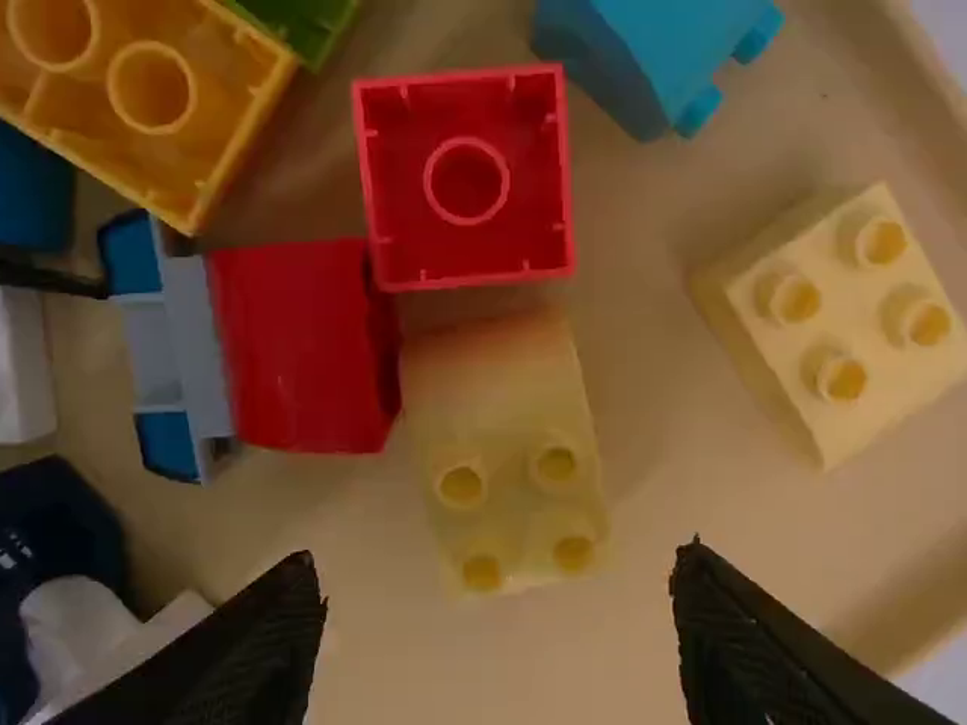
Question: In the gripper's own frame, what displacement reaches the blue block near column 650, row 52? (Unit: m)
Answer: Right: 0.022m / up: 0.077m / forward: 0.029m

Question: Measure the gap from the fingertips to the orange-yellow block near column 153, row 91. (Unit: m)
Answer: 0.095m

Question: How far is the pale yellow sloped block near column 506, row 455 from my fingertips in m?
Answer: 0.021m

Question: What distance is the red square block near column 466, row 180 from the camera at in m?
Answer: 0.096m

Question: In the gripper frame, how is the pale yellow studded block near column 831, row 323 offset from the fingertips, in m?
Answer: Right: 0.058m / up: 0.035m / forward: 0.025m

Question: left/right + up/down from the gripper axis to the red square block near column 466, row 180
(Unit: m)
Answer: Left: 0.005m / up: 0.058m

